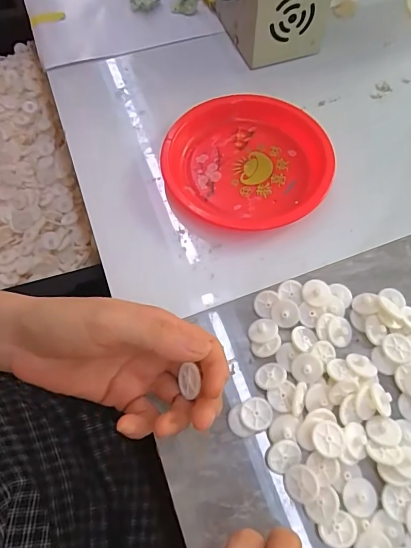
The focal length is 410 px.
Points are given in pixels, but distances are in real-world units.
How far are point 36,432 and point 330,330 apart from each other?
0.889 ft

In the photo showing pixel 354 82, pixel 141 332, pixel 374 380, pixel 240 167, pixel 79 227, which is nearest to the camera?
pixel 141 332

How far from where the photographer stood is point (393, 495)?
0.835 feet

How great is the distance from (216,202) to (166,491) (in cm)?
27.8

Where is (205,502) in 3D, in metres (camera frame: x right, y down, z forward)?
(0.001, 0.144, 0.266)

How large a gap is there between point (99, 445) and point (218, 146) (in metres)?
0.32

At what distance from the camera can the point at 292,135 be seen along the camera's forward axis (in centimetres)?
38.5

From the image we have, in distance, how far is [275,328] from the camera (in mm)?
304

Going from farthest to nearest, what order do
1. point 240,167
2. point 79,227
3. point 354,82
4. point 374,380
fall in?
1. point 79,227
2. point 354,82
3. point 240,167
4. point 374,380

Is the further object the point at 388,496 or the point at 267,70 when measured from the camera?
the point at 267,70

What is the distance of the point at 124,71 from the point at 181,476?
0.41 meters

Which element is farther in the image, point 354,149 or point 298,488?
point 354,149

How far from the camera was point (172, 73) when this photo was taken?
0.46m

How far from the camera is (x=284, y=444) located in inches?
10.51

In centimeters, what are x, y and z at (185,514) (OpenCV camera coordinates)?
(-1.2, 15.0, 26.4)

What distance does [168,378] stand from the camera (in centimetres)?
27.3

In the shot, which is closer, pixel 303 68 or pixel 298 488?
pixel 298 488

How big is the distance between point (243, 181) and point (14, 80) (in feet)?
1.55

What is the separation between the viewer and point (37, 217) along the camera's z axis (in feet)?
1.68

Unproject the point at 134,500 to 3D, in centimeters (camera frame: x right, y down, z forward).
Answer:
(-6.6, 21.3, 39.8)

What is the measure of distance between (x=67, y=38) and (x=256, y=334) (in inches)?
19.70

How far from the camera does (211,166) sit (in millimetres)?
381

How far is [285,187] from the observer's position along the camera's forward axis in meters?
0.37
